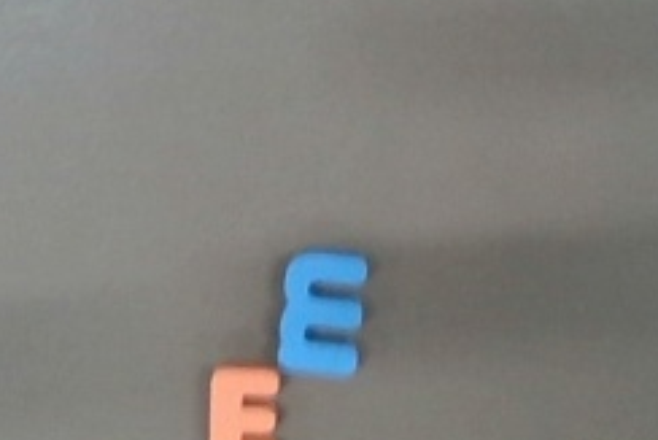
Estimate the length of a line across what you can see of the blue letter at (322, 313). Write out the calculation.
Real size ≈ 3.8 cm
Edge pixels: (318, 376), (327, 253)
Size in the image = √((327 - 318)² + (376 - 253)²) = 123 px
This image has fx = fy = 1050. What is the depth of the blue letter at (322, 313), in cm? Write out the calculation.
Distance = focal length · real size / size in the image = 1050 · 3.8 / 123 = 32.4 cm
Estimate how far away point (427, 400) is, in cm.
32.7
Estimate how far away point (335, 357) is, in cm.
31.9
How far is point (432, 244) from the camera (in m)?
0.322
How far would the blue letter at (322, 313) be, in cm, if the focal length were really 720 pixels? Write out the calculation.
Distance = focal length · real size / size in the image = 720 · 3.8 / 123 = 22.2 cm
